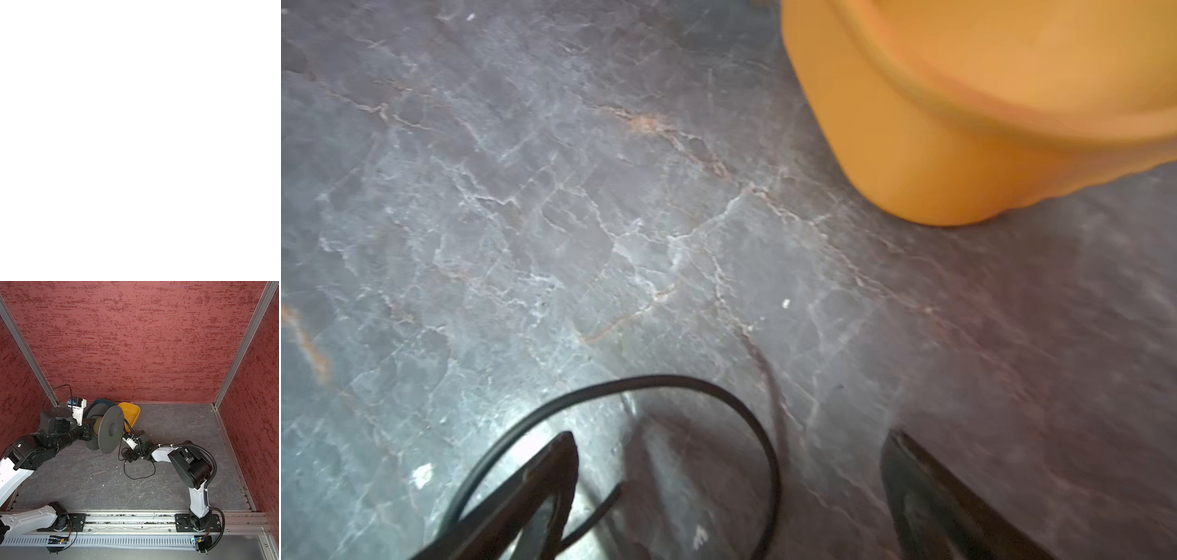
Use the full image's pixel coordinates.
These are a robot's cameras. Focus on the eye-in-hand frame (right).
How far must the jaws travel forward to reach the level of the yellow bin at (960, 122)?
1.8 centimeters.
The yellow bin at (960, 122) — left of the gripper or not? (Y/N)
N.
